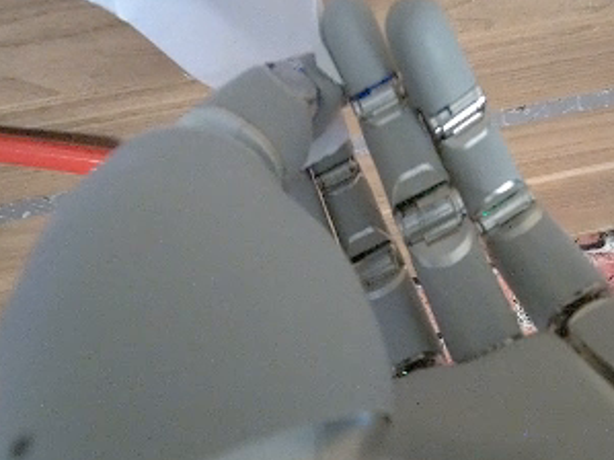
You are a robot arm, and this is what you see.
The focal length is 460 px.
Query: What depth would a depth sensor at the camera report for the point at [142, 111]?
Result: 257 mm
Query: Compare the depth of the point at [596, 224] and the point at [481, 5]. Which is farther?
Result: The point at [596, 224]
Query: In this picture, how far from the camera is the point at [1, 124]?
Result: 251 mm
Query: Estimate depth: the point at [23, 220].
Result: 321 mm
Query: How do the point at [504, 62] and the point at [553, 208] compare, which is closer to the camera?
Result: The point at [504, 62]
